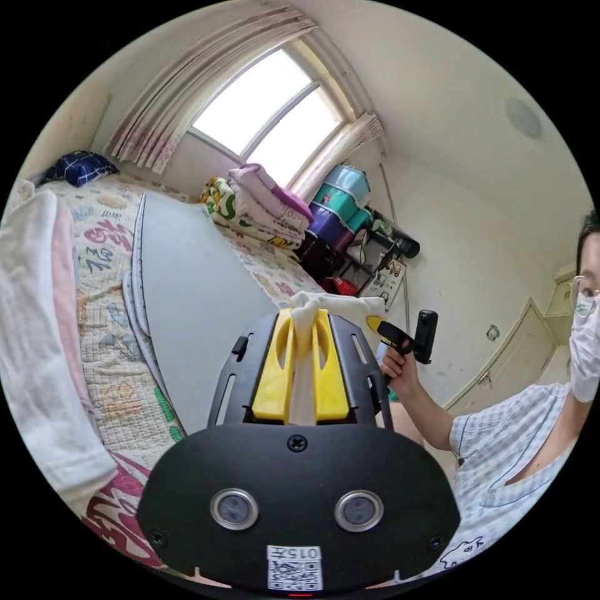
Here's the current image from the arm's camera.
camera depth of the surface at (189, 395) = 23 cm
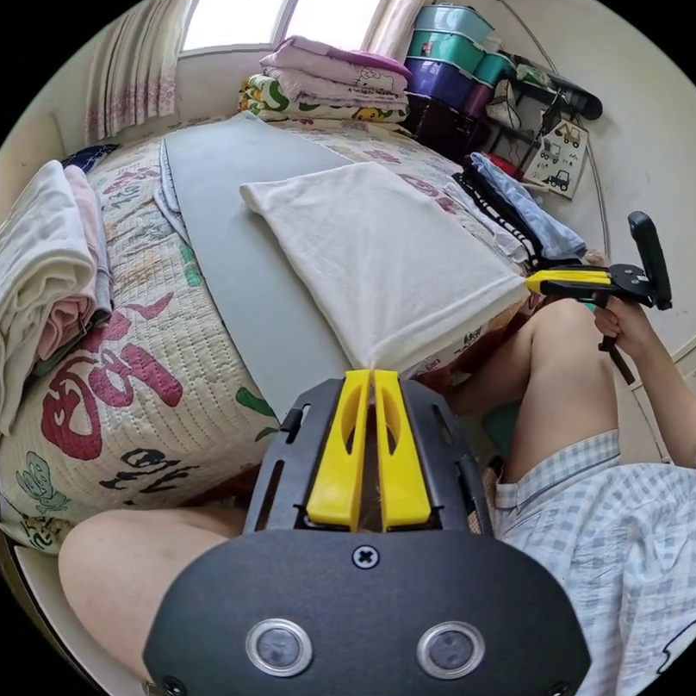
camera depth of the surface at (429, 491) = 6 cm
